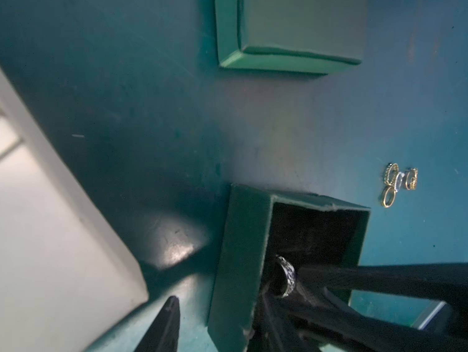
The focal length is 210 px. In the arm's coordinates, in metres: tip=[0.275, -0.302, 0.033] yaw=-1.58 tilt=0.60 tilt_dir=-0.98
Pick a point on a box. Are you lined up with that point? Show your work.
Box: pixel (243, 253)
Spot straight below the gripper: (202, 271)
Offset right in the image ≈ 0.014 m
Offset up in the image ≈ 0.014 m
Image right, in the arm's axes = (cos(yaw), sin(yaw)) = (cos(-1.58), sin(-1.58)) = (-0.009, -1.000)
Image up, in the arm's axes = (-sin(yaw), cos(yaw)) = (1.000, -0.009)
Move = offset right × image right + offset up × image up = 0.014 × (-0.009, -1.000) + 0.014 × (1.000, -0.009) = (0.014, -0.014) m
Goal = tip + move = (0.275, -0.302) + (0.014, -0.014) = (0.289, -0.316) m
Length of the move = √(0.014² + (-0.014)²) = 0.01980 m
Lined up (within 0.02 m)? 0.01980 < 0.02, so yes
